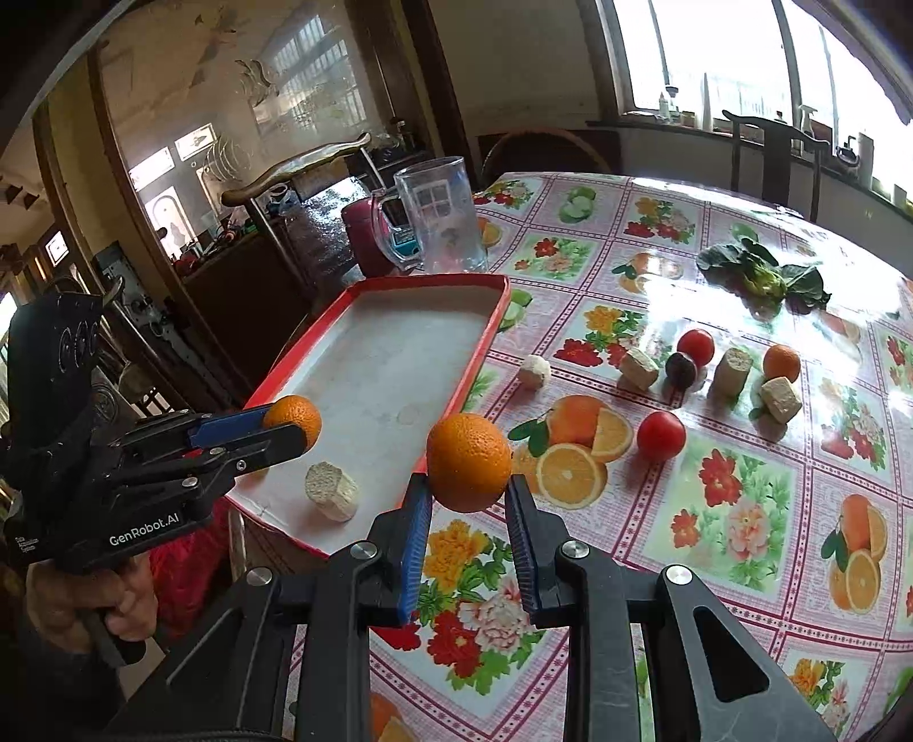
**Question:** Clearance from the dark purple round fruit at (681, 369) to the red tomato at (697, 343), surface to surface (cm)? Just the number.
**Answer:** 0.9

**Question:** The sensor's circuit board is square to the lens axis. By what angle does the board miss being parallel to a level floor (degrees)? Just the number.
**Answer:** 48

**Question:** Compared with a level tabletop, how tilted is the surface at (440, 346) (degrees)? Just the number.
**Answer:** 0

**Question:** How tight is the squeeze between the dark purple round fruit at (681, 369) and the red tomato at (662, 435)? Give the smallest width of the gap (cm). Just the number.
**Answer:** 5.0

